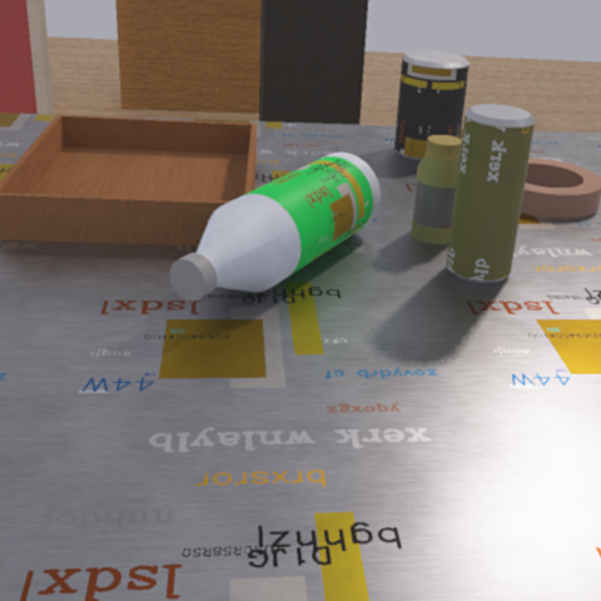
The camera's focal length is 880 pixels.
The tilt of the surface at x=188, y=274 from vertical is 0°.
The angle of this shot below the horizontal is 27°.
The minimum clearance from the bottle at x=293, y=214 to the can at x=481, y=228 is 7 centimetres.
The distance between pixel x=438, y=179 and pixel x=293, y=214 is 16 centimetres.
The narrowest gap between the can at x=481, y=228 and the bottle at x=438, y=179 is 3 centimetres.
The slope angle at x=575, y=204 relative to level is 90°.
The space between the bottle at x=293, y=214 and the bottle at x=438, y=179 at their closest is 3 centimetres.
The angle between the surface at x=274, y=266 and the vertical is 6°.
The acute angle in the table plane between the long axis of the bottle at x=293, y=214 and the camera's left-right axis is 59°.
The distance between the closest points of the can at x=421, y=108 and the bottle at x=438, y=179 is 19 centimetres.
